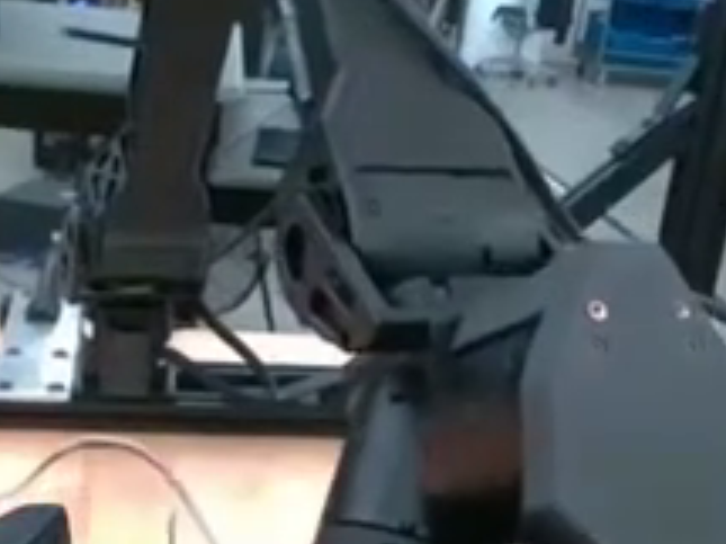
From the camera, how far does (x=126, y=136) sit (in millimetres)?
617

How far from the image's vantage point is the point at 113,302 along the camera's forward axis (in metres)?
0.67

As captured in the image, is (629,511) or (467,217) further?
(467,217)

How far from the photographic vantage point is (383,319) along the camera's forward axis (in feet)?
0.92

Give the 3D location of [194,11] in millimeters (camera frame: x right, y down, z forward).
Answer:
(-84, -128, 548)

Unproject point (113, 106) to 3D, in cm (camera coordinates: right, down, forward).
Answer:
(-23.8, -15.6, 104.7)

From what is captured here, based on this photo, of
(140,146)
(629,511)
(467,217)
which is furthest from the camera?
(140,146)

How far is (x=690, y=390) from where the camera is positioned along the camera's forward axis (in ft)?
0.79

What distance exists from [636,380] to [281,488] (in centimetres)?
42.1

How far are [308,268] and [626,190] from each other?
1.392ft

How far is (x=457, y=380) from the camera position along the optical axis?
0.875 feet

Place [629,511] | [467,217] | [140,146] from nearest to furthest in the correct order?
[629,511] < [467,217] < [140,146]

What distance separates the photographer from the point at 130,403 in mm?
676

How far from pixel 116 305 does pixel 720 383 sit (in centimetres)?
49.0

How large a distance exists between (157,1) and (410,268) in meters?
0.30

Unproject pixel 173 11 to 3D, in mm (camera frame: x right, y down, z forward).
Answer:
(-93, -127, 547)

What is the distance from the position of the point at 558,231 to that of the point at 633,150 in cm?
38.9

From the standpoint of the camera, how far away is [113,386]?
0.68 m

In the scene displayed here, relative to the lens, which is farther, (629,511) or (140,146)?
(140,146)

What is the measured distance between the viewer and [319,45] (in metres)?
0.33

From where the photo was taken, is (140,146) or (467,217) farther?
(140,146)

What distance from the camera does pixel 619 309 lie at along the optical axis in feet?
0.79
